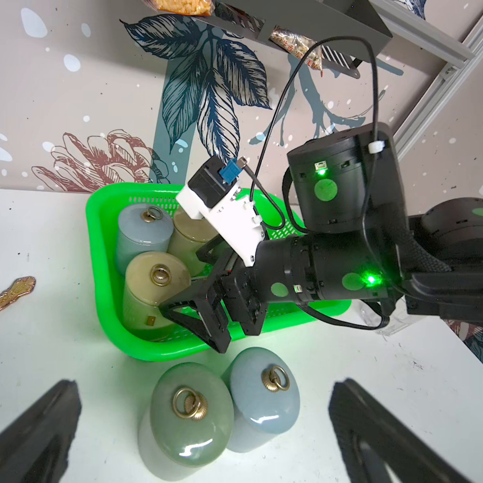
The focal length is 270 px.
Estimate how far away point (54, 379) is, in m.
0.304
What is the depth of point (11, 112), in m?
0.445
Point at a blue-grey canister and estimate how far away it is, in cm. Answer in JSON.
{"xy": [263, 389], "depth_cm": 27.3}
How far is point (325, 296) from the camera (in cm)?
21.9
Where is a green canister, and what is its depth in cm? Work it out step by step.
Position in the image: (191, 411)
Edge pixels: (147, 408), (228, 440)
Size in the image = sqrt((228 - 147)^2 + (440 - 408)^2) = 87 px
Actual size ≈ 7.6 cm
Depth = focal length * actual size / size in the image = 270 * 7.6 / 87 = 23.6 cm
